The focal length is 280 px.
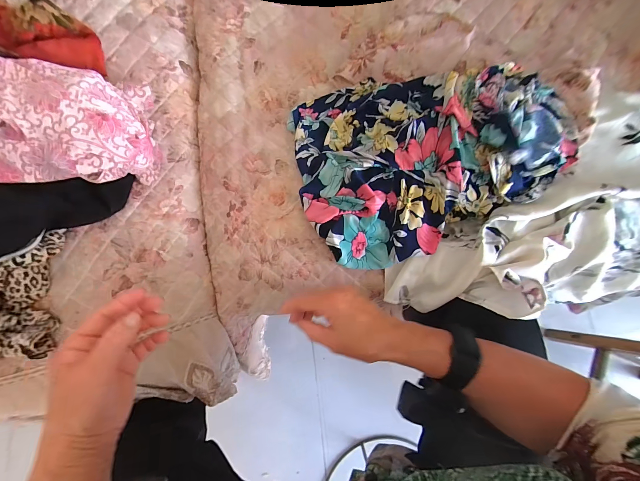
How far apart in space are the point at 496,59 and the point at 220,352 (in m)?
0.60

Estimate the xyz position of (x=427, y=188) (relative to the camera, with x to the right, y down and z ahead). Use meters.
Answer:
(0.140, -0.067, 0.368)

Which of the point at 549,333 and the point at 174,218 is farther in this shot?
the point at 549,333

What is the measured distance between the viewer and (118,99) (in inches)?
13.80

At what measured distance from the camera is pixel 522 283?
36.1 centimetres

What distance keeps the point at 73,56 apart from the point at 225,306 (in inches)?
16.19

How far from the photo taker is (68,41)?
0.41 metres

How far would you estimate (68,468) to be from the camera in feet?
0.71

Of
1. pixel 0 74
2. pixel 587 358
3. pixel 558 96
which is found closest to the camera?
pixel 0 74

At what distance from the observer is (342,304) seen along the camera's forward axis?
0.943ft

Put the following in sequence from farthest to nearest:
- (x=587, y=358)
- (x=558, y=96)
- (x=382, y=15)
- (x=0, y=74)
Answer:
(x=587, y=358) > (x=382, y=15) > (x=558, y=96) > (x=0, y=74)

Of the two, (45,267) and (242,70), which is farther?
(242,70)

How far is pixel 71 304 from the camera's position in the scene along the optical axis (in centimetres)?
36.6

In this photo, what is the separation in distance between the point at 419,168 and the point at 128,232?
0.40 meters

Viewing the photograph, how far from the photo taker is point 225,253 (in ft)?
1.33

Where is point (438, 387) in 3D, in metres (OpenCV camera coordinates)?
(0.113, 0.141, 0.272)

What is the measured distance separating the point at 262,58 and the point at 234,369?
0.52m

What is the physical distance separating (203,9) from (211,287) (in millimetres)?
452

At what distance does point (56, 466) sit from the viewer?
213 millimetres

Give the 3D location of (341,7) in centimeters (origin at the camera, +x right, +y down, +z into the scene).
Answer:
(3.7, -39.6, 48.3)

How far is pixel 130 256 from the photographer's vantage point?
0.39m

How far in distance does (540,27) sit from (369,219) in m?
0.46

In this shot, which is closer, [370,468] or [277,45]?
[370,468]
